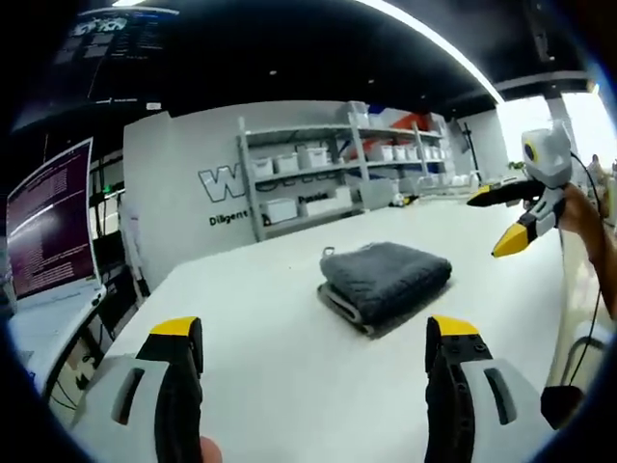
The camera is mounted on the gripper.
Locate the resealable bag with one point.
resealable bag not found
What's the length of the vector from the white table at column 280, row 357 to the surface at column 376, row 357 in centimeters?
11.7 centimeters
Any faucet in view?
no
